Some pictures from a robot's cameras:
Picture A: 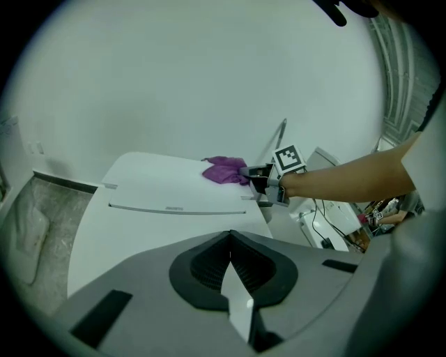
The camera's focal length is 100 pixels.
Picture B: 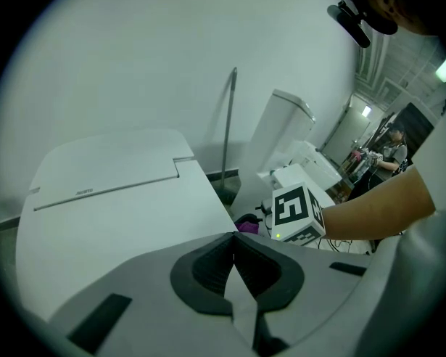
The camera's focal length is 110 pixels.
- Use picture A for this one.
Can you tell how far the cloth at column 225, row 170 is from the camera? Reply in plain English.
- Depth: 0.334 metres.
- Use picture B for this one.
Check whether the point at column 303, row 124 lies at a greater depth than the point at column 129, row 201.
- Yes.
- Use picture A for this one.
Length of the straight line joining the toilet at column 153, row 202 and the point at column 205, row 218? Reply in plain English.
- Roughly 0.114 metres.
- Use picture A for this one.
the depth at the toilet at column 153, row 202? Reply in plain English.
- I'd estimate 0.191 metres.
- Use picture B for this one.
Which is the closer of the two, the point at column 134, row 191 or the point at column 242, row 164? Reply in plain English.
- I'd say the point at column 134, row 191.
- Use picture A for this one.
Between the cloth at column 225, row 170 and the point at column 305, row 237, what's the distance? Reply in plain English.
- About 0.481 metres.
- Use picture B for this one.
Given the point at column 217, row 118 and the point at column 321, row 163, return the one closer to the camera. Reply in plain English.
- The point at column 217, row 118 is nearer.
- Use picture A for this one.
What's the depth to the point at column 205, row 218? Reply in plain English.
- Roughly 0.216 metres from the viewpoint.
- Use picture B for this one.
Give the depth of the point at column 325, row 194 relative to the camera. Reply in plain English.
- I'd estimate 0.474 metres.
